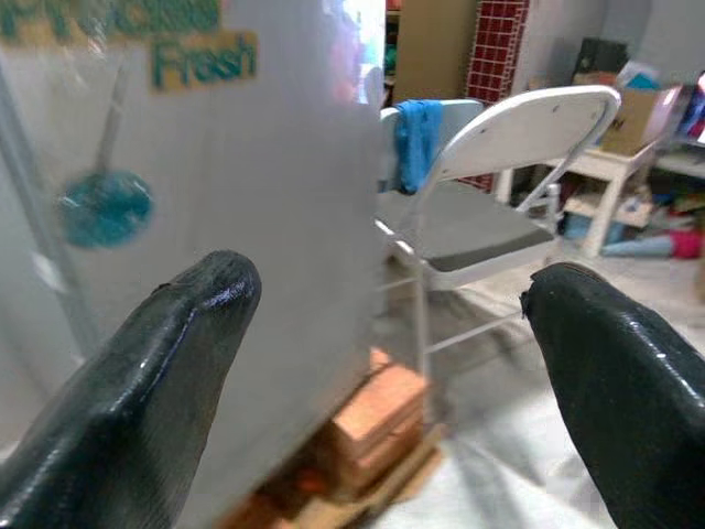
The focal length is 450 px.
Q: distance between the spot at pixel 108,247 and the spot at pixel 112,246, in millimetres? Return JSON.
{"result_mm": 4}
For my depth test, please say which of the spot at pixel 112,246 and the spot at pixel 676,335 is the farther object. Return JSON.
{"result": "spot at pixel 112,246"}
Quick one: the spot at pixel 108,247 or the spot at pixel 218,163, which is farther out from the camera? Return JSON.
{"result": "spot at pixel 218,163"}
Given the spot at pixel 294,29 and the spot at pixel 396,148, return the one closer to the camera. Return JSON.
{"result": "spot at pixel 294,29"}
How far do you reckon the spot at pixel 676,335 is from the spot at pixel 218,163, in millimetres? Return JSON.
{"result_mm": 419}
From the camera, how far is the spot at pixel 185,302, in millimetres? Return JSON.
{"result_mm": 73}
What's the distance between the spot at pixel 294,29 and the spot at pixel 396,148, in millimetres? Return JSON.
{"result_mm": 672}
